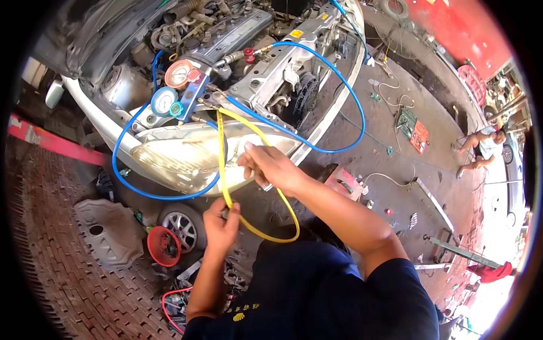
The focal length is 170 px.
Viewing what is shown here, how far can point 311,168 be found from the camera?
4.912ft

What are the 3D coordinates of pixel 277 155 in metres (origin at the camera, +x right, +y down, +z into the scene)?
(0.012, -0.027, 0.325)

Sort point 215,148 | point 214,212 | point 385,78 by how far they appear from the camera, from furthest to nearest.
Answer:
point 385,78 → point 215,148 → point 214,212

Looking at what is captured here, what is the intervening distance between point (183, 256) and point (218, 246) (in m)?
1.353

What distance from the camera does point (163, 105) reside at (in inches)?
14.33

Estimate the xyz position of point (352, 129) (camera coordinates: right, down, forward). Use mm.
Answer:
(812, -404, 1566)

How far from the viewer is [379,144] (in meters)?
1.562

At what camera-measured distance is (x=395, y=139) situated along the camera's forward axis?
156.1cm

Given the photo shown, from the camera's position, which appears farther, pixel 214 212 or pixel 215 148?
pixel 215 148

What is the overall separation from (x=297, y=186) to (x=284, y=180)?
2.7cm

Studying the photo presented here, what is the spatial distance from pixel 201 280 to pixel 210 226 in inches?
6.41

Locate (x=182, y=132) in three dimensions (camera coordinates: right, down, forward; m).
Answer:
(-0.215, -0.092, 0.380)

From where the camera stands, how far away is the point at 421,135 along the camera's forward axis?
1.529m

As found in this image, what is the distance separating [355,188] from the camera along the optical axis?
1.222 metres

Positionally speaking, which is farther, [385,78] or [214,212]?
[385,78]

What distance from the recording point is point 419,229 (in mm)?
1356

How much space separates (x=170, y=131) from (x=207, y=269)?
1.150ft

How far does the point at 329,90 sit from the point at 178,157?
171.4 cm

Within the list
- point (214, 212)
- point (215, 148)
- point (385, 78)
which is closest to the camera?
point (214, 212)

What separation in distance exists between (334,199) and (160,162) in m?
0.402

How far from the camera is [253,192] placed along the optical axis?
55.27 inches

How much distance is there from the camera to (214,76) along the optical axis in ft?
1.752
